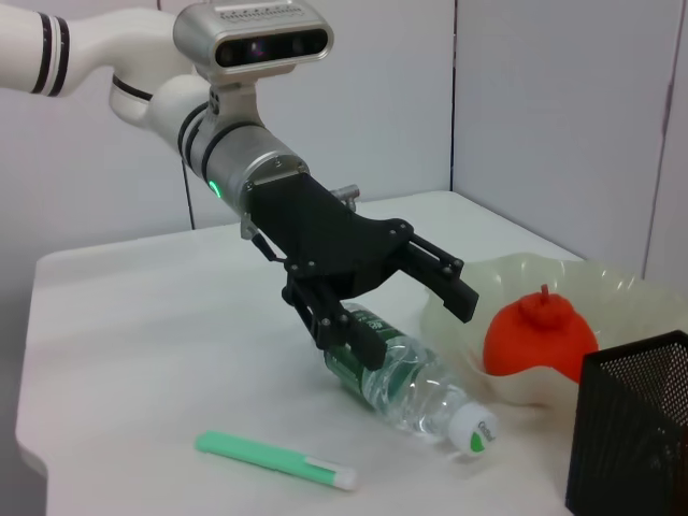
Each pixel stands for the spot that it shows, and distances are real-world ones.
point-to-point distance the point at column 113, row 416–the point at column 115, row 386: 4 centimeters
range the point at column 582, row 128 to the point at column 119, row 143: 56 centimeters
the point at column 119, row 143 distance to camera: 83 centimeters
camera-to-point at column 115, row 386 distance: 55 centimeters
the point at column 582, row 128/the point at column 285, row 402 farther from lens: the point at column 582, row 128
